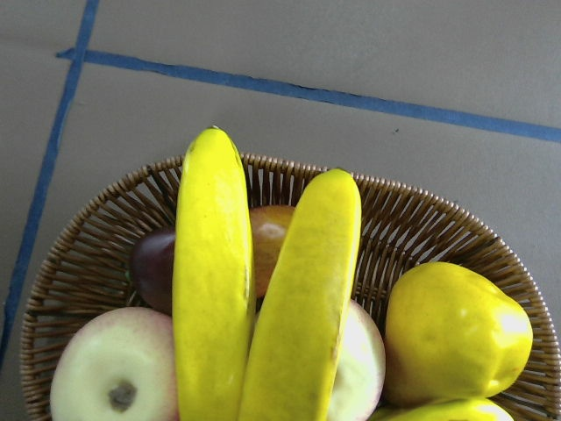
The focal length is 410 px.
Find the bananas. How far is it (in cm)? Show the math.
Pixel: (307, 288)
Endpoints: (266, 290), (348, 307)
Span in the image = sqrt((348 - 266)^2 + (307 - 290)^2) = 84 px
Physical span: about 3.7 cm
Depth = focal length * physical span / span in the image = 410 * 3.7 / 84 = 18.1 cm
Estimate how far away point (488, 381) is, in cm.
19.5
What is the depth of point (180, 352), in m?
0.180
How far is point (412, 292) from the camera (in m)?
0.218
